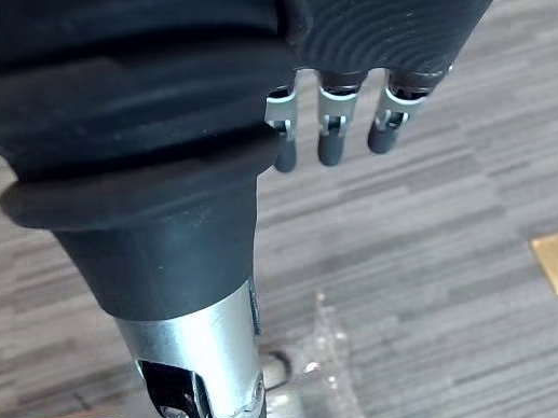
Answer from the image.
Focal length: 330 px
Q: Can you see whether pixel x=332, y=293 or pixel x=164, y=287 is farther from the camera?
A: Pixel x=332, y=293
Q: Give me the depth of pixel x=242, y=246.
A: 0.077 m
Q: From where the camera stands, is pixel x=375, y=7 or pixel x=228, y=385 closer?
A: Pixel x=375, y=7
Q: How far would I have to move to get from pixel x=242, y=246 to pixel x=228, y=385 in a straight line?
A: 0.049 m
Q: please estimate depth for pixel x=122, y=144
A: 0.052 m
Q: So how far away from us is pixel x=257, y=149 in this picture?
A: 0.062 m
